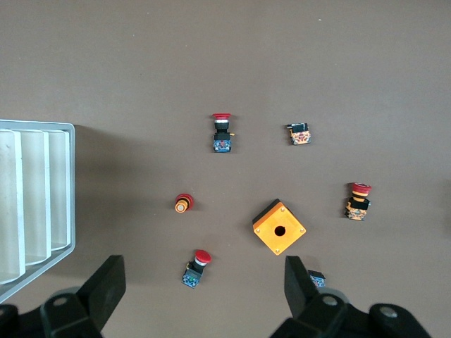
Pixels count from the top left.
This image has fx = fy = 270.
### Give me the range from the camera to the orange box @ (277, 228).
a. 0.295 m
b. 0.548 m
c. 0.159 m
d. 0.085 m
b

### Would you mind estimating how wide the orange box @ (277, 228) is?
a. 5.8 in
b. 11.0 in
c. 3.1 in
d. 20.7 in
c

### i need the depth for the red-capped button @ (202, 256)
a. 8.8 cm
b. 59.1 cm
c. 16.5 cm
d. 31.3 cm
b

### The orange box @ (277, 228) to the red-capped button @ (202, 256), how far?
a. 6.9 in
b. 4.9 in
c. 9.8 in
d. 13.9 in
a

